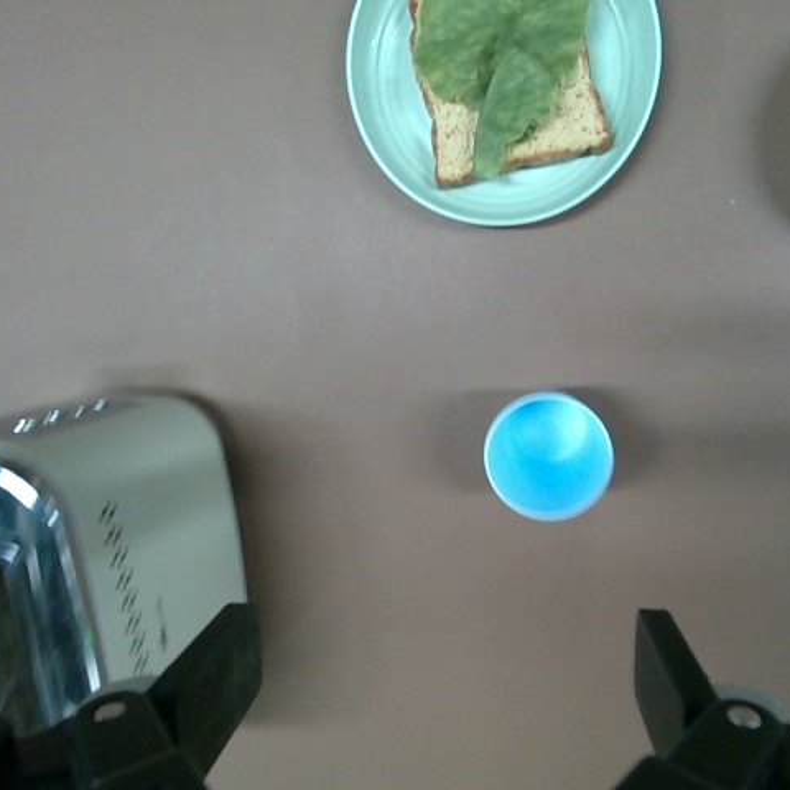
Operator: After a 20 centimetres push forward along its pointing axis, is the end effector still shy of the blue cup at (x=547, y=445)? Return a boolean.
Robot: true
Operator: Lateral offset direction of the blue cup at (x=547, y=445) relative to the TCP: left or right?
Robot: right
Operator: Find how much the blue cup at (x=547, y=445) is above or below the end effector axis, per the wrist camera.
Robot: 0.6 centimetres up
